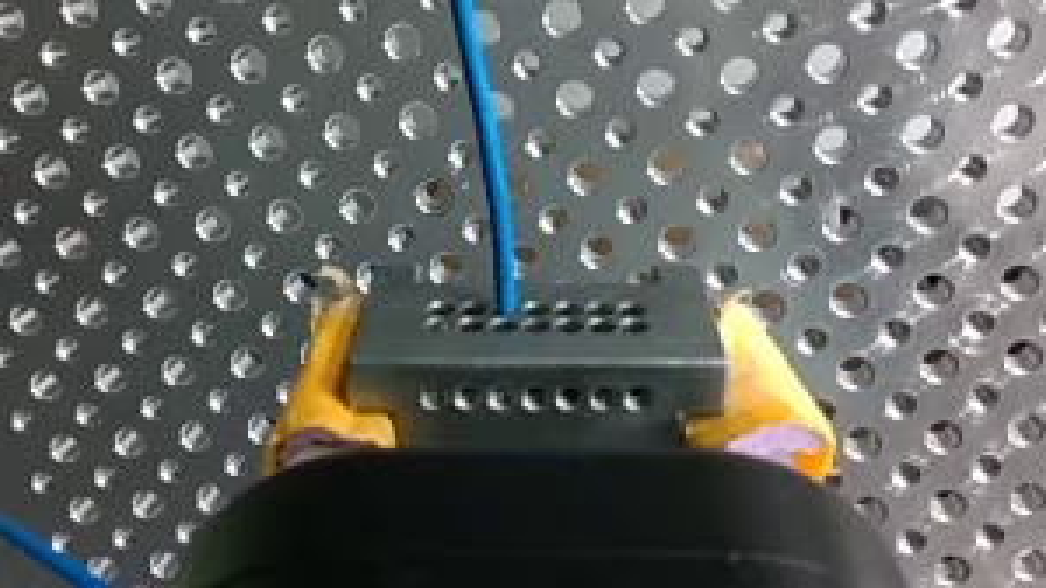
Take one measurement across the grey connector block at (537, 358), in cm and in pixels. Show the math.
True span ~ 4.0 cm
Opposite edges: (351, 358), (722, 358)
Span in the image = 722 - 351 = 371 px
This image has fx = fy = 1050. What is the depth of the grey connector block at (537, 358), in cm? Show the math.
Depth = focal length * true span / span in the image = 1050 * 4.0 / 371 = 11.3 cm
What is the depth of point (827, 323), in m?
0.268
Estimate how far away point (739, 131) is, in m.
0.257
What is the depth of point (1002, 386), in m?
0.267
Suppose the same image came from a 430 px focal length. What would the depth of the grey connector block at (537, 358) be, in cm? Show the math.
Depth = focal length * true span / span in the image = 430 * 4.0 / 371 = 4.6 cm
